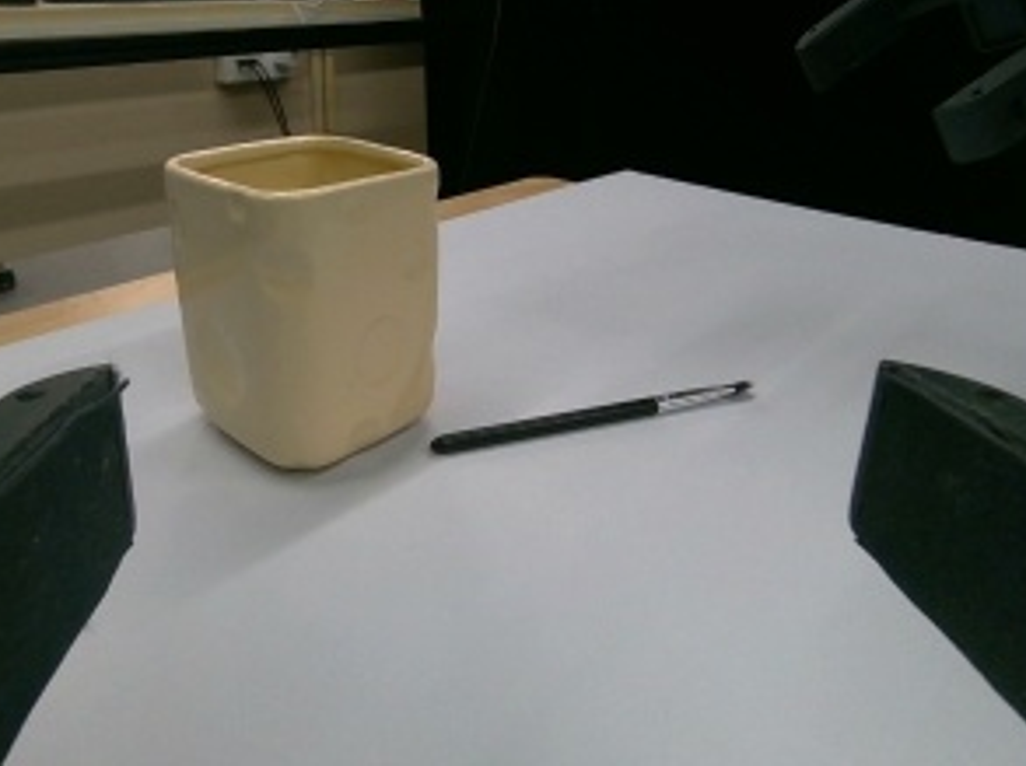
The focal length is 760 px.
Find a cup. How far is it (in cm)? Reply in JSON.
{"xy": [306, 323], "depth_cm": 25.5}
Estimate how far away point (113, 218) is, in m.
1.508
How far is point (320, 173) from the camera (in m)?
0.320
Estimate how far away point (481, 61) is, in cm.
152.2
